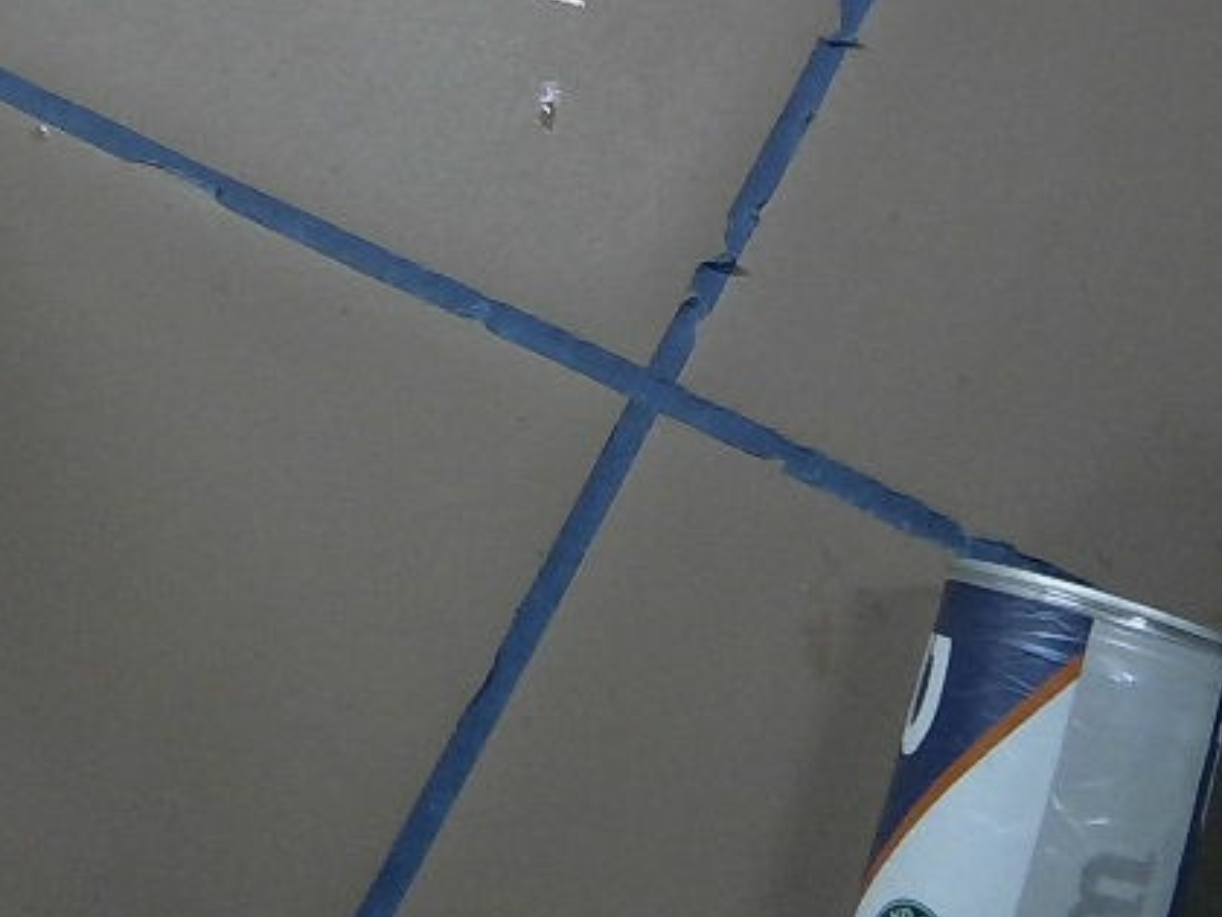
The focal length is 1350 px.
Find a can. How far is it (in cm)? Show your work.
Location: (1066, 714)
Endpoints: (890, 783), (1186, 860)
Apparent size = √((1186 − 890)² + (860 − 783)²) = 306 px
Real size ≈ 6.9 cm
Distance from the camera = focal length × real size / apparent size = 1350 × 6.9 / 306 = 30.4 cm
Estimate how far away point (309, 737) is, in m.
0.394
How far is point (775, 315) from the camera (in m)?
0.411
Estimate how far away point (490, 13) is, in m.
0.447
